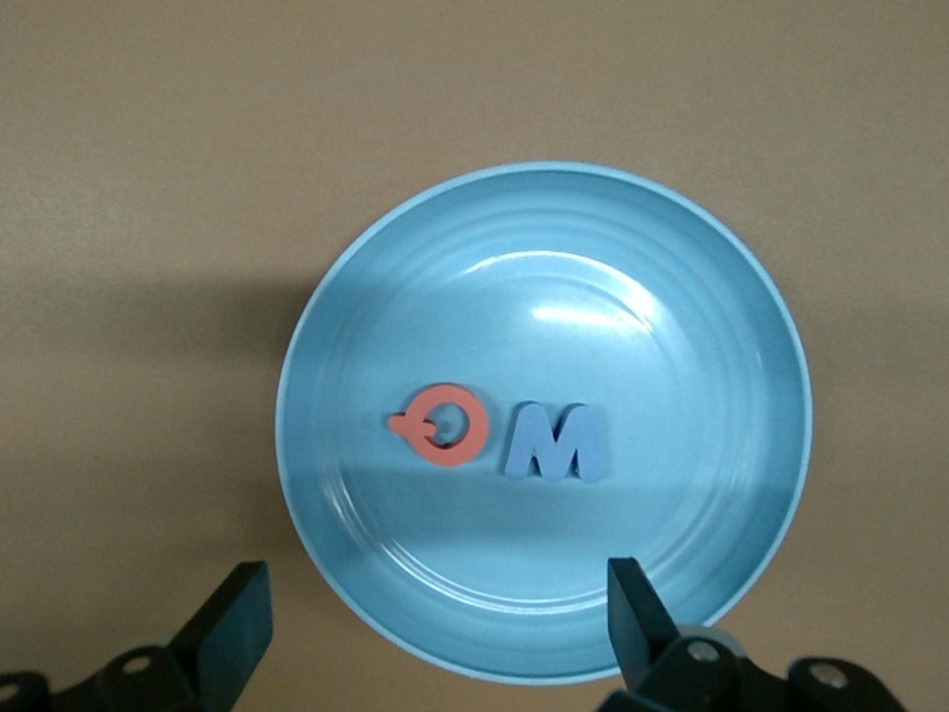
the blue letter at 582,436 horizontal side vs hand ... right
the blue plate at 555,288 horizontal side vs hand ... right
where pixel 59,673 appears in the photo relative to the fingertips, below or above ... below
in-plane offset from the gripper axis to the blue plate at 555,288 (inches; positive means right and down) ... [2, -3]
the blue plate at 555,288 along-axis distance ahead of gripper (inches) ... 3
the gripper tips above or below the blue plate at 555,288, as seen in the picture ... below
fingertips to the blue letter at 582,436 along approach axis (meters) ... 0.07
